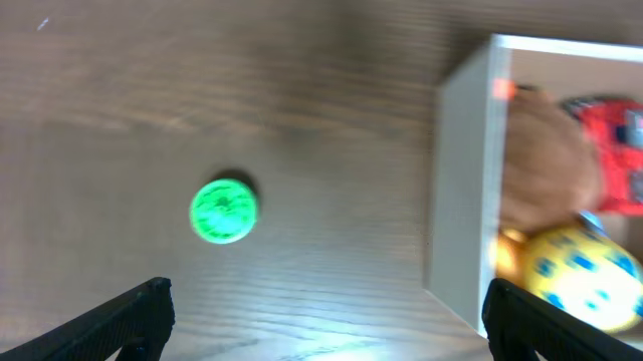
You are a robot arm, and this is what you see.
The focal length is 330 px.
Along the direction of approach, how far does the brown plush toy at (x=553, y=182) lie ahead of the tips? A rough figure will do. 12 centimeters
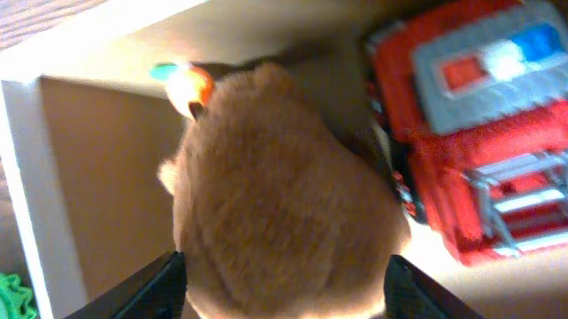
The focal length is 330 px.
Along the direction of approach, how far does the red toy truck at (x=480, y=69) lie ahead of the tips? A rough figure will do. 2 centimeters
